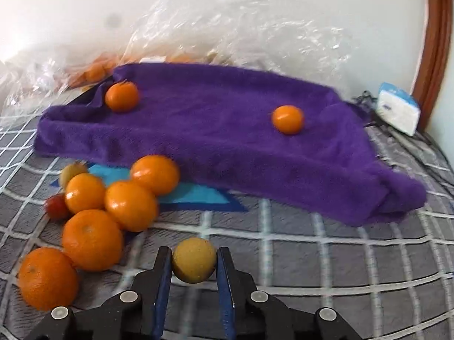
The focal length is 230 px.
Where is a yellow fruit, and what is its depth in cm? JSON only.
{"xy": [194, 255], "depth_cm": 10.6}
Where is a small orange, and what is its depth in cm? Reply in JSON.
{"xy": [92, 237], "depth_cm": 12.0}
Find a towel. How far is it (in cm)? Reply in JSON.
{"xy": [206, 117], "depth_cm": 24.8}
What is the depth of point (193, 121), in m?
0.243
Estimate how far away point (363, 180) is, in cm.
13.4
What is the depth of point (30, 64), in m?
0.321
